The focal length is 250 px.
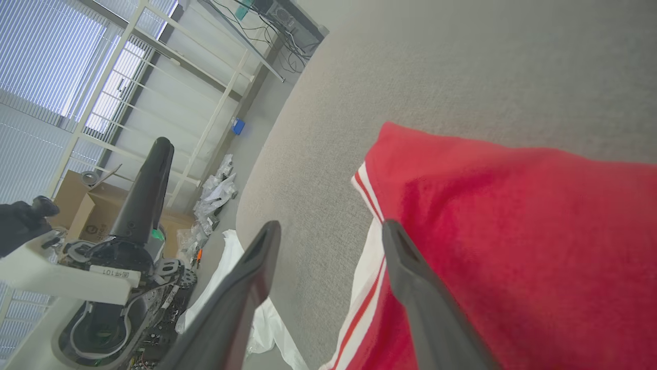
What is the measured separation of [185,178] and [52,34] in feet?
4.44

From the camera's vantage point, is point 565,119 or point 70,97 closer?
point 565,119

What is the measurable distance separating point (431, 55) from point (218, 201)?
171.7 cm

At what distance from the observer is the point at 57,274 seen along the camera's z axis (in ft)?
0.53

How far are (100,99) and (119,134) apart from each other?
0.28 m

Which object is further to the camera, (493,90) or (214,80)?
(214,80)

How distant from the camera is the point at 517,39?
15.5 cm

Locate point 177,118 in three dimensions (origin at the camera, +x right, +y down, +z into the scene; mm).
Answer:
(-1269, -731, 2104)

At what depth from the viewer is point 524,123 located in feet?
0.45

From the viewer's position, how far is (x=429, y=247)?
0.434ft

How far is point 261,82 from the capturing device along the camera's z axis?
2051 mm

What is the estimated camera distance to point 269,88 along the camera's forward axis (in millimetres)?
1864

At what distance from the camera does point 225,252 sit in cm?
129.1

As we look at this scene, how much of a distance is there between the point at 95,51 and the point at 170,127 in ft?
2.35

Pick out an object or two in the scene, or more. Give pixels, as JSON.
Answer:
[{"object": "garment", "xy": [513, 216]}]

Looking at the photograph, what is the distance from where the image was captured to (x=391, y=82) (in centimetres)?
24.2

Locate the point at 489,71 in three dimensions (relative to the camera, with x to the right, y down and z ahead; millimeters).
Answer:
(107, -89, 163)

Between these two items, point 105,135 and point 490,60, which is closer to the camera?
point 490,60
